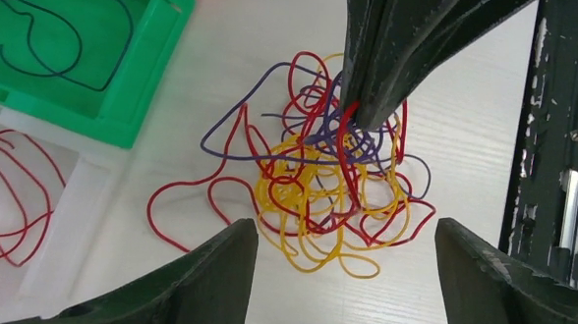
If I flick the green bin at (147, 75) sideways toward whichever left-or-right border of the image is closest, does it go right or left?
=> left
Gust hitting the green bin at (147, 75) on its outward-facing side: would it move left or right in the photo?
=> right
